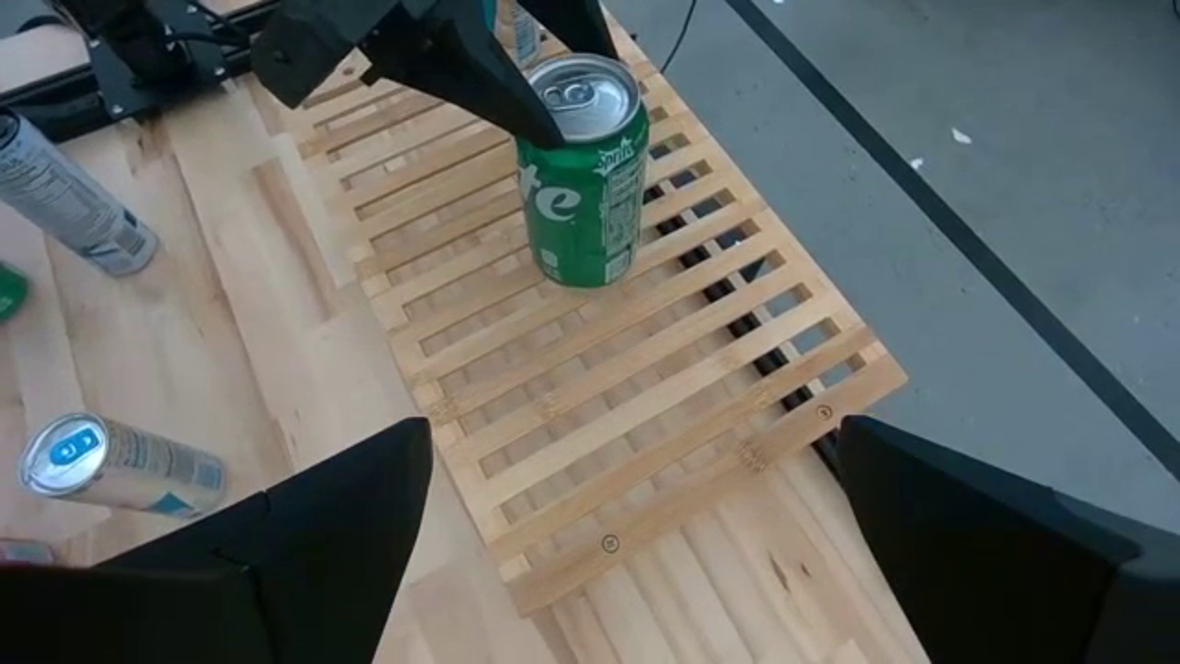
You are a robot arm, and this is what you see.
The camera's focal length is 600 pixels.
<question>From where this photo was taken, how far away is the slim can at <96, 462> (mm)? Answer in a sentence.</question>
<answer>In camera coordinates, the slim can at <96, 462> has a depth of 363 millimetres.</answer>
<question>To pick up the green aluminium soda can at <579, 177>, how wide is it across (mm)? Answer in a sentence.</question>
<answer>The breadth of the green aluminium soda can at <579, 177> is about 57 millimetres.</answer>
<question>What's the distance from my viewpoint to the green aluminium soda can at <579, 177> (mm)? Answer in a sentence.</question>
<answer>The z-distance from the camera to the green aluminium soda can at <579, 177> is 269 millimetres.</answer>
